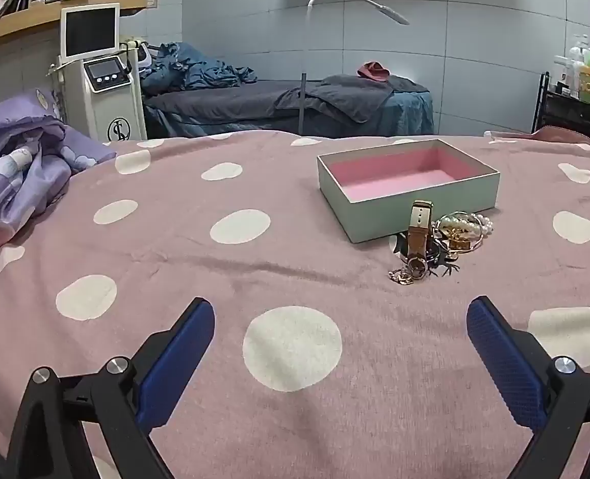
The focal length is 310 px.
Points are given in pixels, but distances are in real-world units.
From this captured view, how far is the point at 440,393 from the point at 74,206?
53.7 cm

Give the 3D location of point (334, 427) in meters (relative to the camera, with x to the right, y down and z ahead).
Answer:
(0.019, 0.108, 0.155)

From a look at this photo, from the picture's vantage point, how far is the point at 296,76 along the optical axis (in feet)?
5.979

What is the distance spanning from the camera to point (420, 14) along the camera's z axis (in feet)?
3.818

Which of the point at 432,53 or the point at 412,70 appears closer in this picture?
the point at 432,53

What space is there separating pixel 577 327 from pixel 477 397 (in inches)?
4.03

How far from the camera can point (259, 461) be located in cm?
14.3

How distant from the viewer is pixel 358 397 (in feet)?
0.551

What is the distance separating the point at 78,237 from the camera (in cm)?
34.0

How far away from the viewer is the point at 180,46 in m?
1.630

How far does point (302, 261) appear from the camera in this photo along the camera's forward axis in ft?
0.971

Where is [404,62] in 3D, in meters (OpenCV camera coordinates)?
(0.543, -0.908, 1.357)

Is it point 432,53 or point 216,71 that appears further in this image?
point 216,71

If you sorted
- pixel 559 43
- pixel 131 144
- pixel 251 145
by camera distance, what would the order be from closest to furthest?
pixel 251 145 → pixel 131 144 → pixel 559 43

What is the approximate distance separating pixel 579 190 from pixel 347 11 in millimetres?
1624

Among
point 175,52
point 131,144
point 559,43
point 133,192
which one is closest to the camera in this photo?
point 133,192

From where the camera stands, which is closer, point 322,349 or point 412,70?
point 322,349

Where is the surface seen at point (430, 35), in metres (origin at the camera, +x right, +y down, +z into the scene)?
(0.640, -1.002, 1.195)

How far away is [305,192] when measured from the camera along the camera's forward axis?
42.4cm

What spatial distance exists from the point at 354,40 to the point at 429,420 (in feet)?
5.905

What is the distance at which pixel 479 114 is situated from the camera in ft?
4.068

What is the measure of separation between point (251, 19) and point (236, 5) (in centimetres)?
22.6

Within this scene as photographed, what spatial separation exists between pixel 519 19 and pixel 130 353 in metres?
1.676
